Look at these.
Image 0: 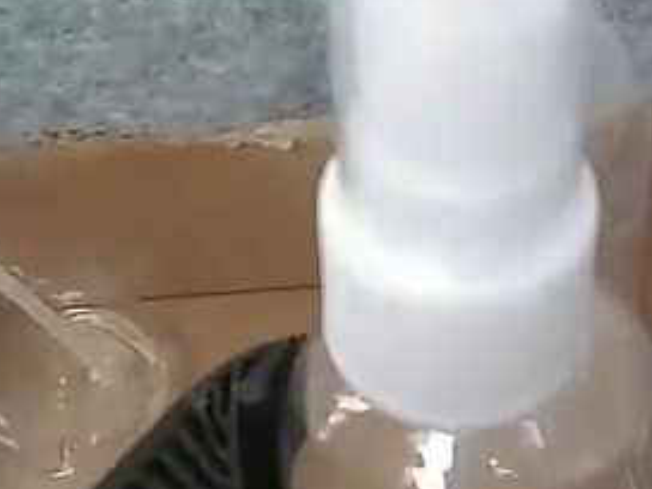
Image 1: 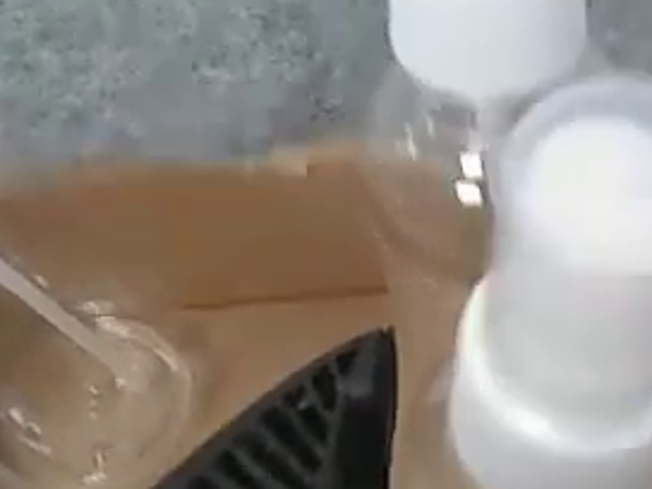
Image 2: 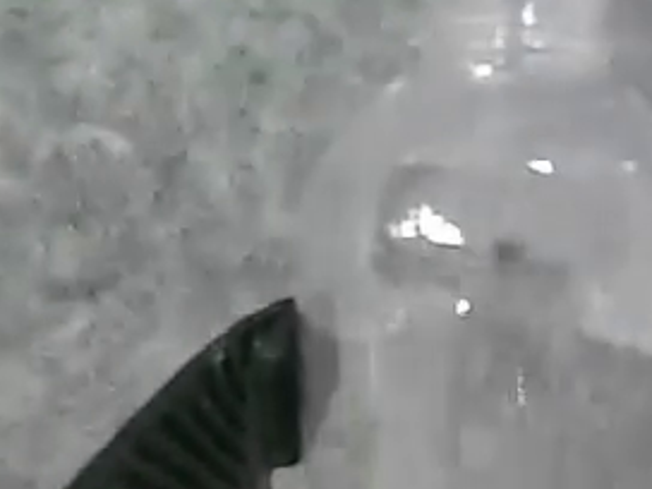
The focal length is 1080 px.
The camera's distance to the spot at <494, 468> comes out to 5.3 inches.
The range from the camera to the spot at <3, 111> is 5.2 inches.
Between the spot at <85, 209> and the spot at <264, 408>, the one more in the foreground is the spot at <264, 408>.
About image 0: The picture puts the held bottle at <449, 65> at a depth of 3.2 inches.
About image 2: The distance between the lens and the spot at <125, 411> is 5.7 inches.
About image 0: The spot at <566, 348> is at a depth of 3.9 inches.
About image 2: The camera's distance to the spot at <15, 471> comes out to 5.7 inches.
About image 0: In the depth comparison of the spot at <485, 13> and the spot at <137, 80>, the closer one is the spot at <485, 13>.
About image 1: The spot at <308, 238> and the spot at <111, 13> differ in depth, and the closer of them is the spot at <308, 238>.
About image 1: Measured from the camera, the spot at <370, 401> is 4.4 inches away.
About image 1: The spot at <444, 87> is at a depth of 5.2 inches.
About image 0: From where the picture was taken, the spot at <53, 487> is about 8.6 inches away.
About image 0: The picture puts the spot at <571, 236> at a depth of 3.7 inches.
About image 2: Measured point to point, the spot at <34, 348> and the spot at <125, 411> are 0.5 inches apart.
